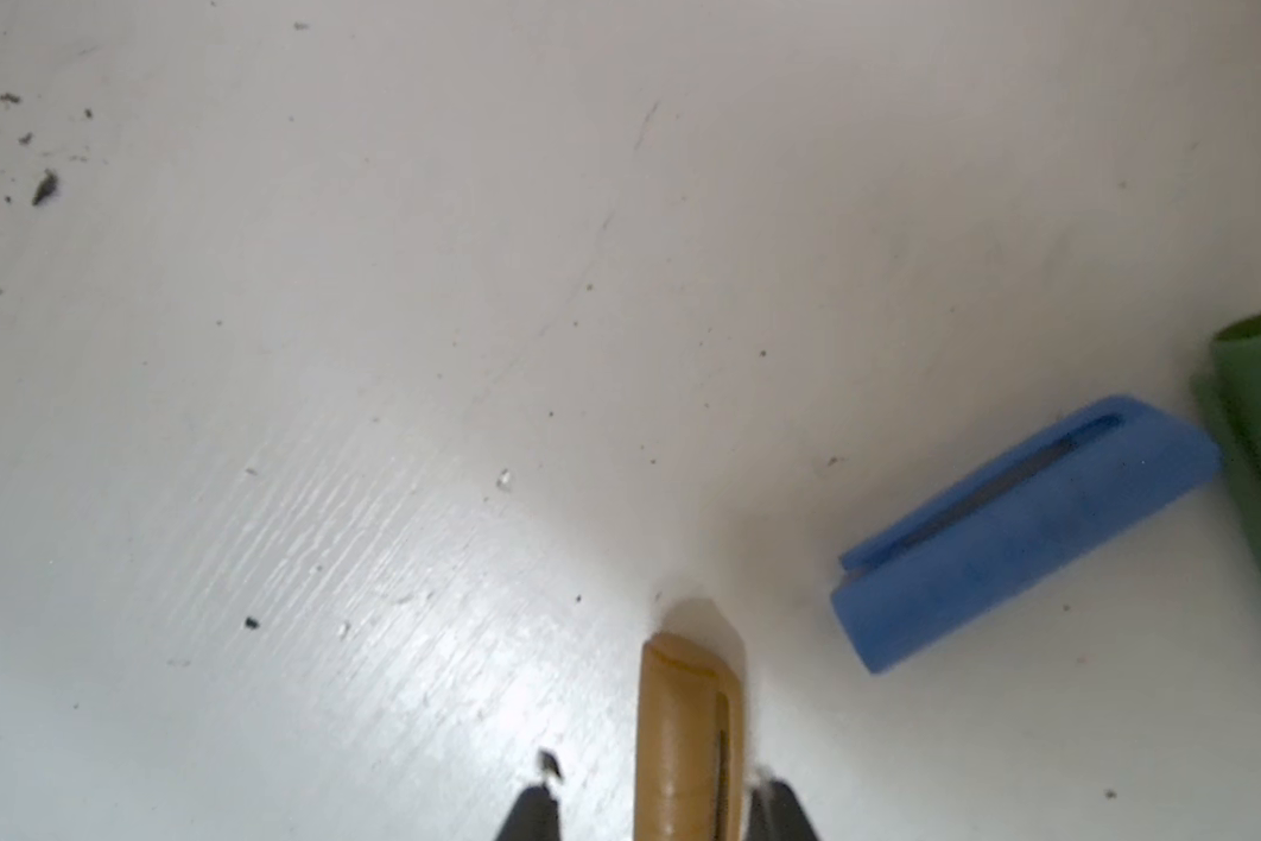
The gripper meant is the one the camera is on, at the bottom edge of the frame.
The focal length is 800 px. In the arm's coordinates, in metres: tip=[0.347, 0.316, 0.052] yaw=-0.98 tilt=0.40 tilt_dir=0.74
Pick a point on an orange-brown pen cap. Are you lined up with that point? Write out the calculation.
Orange-brown pen cap: pixel (690, 690)
Spot straight below the gripper: (654, 709)
Offset right in the picture ≈ 0.006 m
Offset up in the picture ≈ 0.002 m
Picture right, in the arm's axes = (cos(yaw), sin(yaw)) = (cos(-0.98), sin(-0.98)) = (0.557, -0.830)
Picture up, in the arm's axes = (-sin(yaw), cos(yaw)) = (0.830, 0.557)
Move = offset right · picture right + offset up · picture up = 0.006 · (0.557, -0.830) + 0.002 · (0.830, 0.557) = (0.005, -0.004) m
Goal = tip + move = (0.347, 0.316) + (0.005, -0.004) = (0.352, 0.312) m
Distance to move = √(0.005² + (-0.004)²) = 0.006 m
Lined up (within 0.02 m)? 0.006 < 0.02, so yes
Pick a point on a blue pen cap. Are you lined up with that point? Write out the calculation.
Blue pen cap: pixel (1102, 468)
Spot straight below the gripper: (654, 709)
Offset right in the picture ≈ 0.065 m
Offset up in the picture ≈ 0.036 m
Picture right, in the arm's axes = (cos(yaw), sin(yaw)) = (cos(-0.98), sin(-0.98)) = (0.557, -0.830)
Picture up, in the arm's axes = (-sin(yaw), cos(yaw)) = (0.830, 0.557)
Move = offset right · picture right + offset up · picture up = 0.065 · (0.557, -0.830) + 0.036 · (0.830, 0.557) = (0.066, -0.034) m
Goal = tip + move = (0.347, 0.316) + (0.066, -0.034) = (0.413, 0.282) m
Distance to move = √(0.066² + (-0.034)²) = 0.074 m
Lined up (within 0.02 m)? 0.074 ≥ 0.02, so no
